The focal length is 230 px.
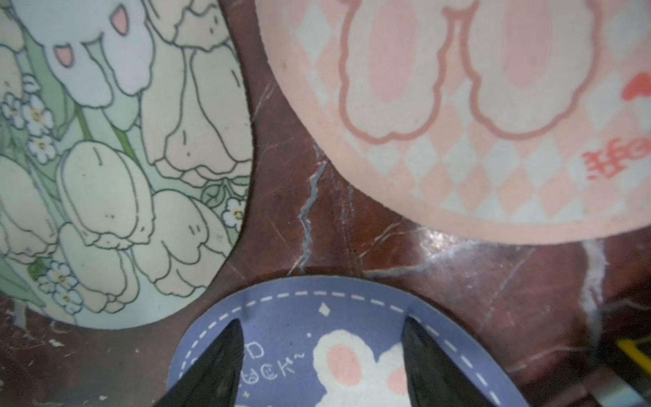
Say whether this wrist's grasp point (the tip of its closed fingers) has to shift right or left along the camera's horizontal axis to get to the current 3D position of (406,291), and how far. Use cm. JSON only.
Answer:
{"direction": "right", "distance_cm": 3.5}

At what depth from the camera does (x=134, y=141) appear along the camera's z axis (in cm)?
9.0

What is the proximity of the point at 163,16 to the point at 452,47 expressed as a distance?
0.095 m

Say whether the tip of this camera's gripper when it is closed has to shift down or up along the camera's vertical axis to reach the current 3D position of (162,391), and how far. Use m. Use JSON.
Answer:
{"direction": "down", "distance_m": 0.049}

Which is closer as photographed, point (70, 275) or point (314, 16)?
point (314, 16)

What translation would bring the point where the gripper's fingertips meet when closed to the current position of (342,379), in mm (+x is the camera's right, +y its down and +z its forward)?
(10, 27, 11)

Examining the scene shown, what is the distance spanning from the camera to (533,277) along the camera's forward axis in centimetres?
8.5

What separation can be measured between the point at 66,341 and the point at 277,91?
175mm

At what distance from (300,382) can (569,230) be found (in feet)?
0.403

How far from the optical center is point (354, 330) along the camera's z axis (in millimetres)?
99

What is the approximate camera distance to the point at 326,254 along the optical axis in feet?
0.308

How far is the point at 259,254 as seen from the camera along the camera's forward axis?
9.8 centimetres

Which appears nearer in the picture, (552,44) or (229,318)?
(552,44)

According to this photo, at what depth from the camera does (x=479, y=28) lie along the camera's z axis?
6.7cm

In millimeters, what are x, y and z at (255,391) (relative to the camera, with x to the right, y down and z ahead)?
(-32, 90, 116)

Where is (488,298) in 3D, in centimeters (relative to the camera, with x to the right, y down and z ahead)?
(6.6, 3.6, 8.9)

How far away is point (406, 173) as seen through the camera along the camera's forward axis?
0.080 m

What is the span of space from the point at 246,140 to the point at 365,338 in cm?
9.1

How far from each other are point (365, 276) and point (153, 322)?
110 mm

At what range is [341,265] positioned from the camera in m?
0.094

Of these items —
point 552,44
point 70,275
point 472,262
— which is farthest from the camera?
point 70,275

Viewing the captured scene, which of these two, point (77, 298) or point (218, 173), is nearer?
point (218, 173)

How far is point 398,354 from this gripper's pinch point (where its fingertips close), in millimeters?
36

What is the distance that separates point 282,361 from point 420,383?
6.1cm

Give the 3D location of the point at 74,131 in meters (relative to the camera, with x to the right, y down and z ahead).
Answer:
(-0.100, -0.026, 0.093)

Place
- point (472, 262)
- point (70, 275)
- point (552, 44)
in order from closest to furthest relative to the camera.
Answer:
point (552, 44) < point (472, 262) < point (70, 275)

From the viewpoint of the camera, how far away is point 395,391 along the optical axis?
0.103 meters
